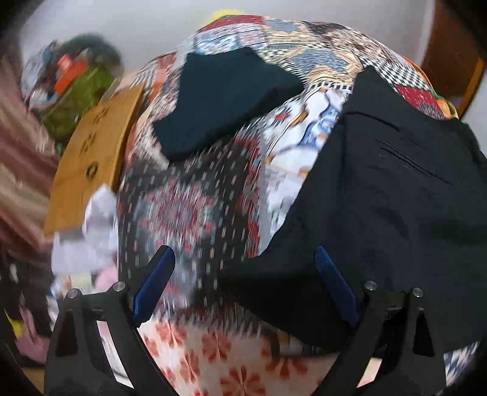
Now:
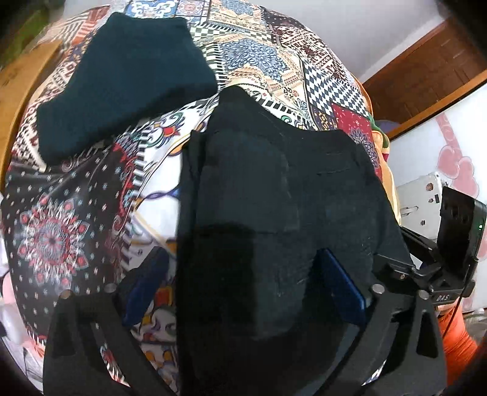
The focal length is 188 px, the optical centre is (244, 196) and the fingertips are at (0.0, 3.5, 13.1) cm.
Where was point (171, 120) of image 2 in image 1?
[279, 111]
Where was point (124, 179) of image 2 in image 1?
[250, 154]
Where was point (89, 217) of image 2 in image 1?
[217, 192]
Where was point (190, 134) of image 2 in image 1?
[300, 113]
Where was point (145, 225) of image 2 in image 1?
[280, 166]
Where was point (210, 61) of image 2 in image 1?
[289, 71]
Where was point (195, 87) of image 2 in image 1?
[288, 88]
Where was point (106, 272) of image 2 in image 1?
[237, 225]
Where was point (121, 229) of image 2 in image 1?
[255, 181]
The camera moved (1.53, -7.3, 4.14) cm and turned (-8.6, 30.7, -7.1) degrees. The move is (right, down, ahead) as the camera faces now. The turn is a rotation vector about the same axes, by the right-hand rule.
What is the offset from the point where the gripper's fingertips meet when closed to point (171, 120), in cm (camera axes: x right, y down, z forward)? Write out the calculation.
Same point in image 1: (279, 111)
Lens distortion: large, but it mostly cancels out here
Corrected for the turn = (279, 111) rotated by (8.6, -30.7, 7.1) degrees = (188, 69)
Shift in y = 69 - 120 = -51 px
Pixels from centre = 69 - 196 = -127 px
Depth = (focal length * move down - pixels from centre * move ahead) / shift = (188 * (-7.3) - (-127) * 4.14) / (-51) = (-1372.4 - (-525.78)) / (-51) = -846.62 / (-51) = 16.6 cm
Right of the camera ≈ -7.2 cm
Down from the camera ≈ -7.5 cm
Offset = (right, down, depth) - fingertips = (-7.2, -7.5, 16.6) - (0.0, 3.5, 13.1) = (-7.2, -11.0, 3.5) cm
Between the fingers? no
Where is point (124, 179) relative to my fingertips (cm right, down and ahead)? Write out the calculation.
Same point in image 1: (250, 154)
Lens distortion: large, but it mostly cancels out here
Corrected for the turn = (250, 154) rotated by (8.6, -30.7, 7.1) degrees = (147, 109)
Shift in y = 109 - 179 = -70 px
Pixels from centre = 109 - 196 = -87 px
Depth = (focal length * move down - pixels from centre * move ahead) / shift = (188 * (-7.3) - (-87) * 4.14) / (-70) = (-1372.4 - (-360.18)) / (-70) = -1012.22 / (-70) = 14.5 cm
Right of the camera ≈ -10.9 cm
Down from the camera ≈ -1.5 cm
Offset = (right, down, depth) - fingertips = (-10.9, -1.5, 14.5) - (0.0, 3.5, 13.1) = (-10.9, -5.0, 1.4) cm
Between the fingers? no
